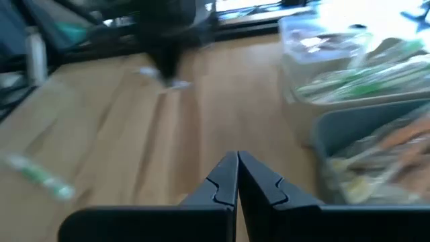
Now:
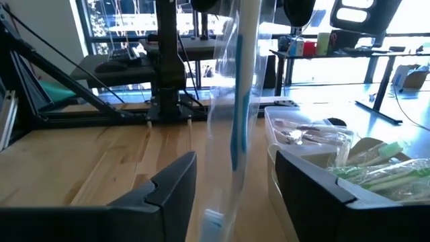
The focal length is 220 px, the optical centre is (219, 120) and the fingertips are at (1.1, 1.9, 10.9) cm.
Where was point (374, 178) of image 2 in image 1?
[385, 76]
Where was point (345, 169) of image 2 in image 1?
[358, 71]
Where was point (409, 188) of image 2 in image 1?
[420, 82]
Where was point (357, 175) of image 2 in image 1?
[368, 75]
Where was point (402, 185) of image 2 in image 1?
[415, 79]
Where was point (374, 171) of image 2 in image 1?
[387, 69]
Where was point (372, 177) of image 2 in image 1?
[383, 75]
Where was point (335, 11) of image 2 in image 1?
out of view
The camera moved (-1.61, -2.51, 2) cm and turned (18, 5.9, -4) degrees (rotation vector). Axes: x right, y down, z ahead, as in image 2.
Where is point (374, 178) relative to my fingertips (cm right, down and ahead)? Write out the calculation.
In image 1: (385, 76)
Lens distortion: small
With the camera's turn undone = (385, 76) rotated by (-18, -5.9, 4) degrees = (351, 157)
Shift in x = 351 - 374 = -23 px
Pixels from centre = 351 - 219 = 132 px
Depth = (focal length * move right - pixels from centre * move ahead) / shift = (220 * (-1.61) - 132 * 2) / (-23) = (-354.2 - 264) / (-23) = -618.2 / (-23) = 26.9 cm
Right of the camera ≈ 19.2 cm
Down from the camera ≈ 7.2 cm
From the fingertips = (right, down, depth) - fingertips = (19.2, 7.2, 26.9) - (1.1, 1.9, 10.9) = (18.1, 5.3, 16.0) cm
Between the fingers? no
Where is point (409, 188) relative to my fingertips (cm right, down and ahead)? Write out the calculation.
In image 1: (420, 82)
Lens distortion: small
With the camera's turn undone = (420, 82) rotated by (-18, -5.9, 4) degrees = (382, 164)
Shift in x = 382 - 409 = -27 px
Pixels from centre = 382 - 219 = 163 px
Depth = (focal length * move right - pixels from centre * move ahead) / shift = (220 * (-1.61) - 163 * 2) / (-27) = (-354.2 - 326) / (-27) = -680.2 / (-27) = 25.2 cm
Right of the camera ≈ 22.0 cm
Down from the camera ≈ 7.9 cm
From the fingertips = (right, down, depth) - fingertips = (22.0, 7.9, 25.2) - (1.1, 1.9, 10.9) = (20.9, 6.0, 14.3) cm
Between the fingers? no
